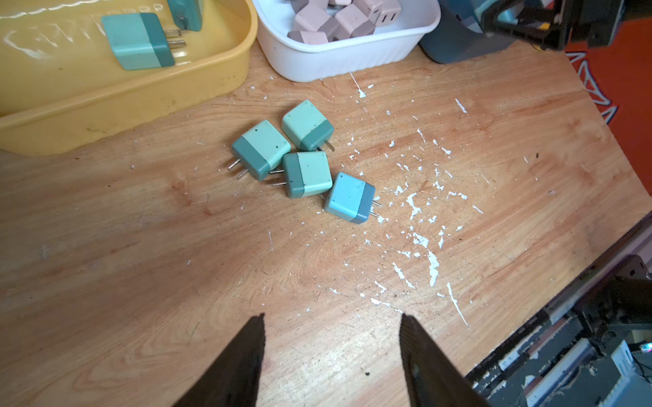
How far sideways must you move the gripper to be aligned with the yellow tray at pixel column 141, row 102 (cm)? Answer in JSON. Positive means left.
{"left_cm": 15.9}

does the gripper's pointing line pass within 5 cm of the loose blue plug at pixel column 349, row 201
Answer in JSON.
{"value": true}

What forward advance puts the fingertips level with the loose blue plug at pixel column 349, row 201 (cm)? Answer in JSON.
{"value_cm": 15.1}

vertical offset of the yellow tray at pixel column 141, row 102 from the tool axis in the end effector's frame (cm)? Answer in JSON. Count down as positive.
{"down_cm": -6.8}

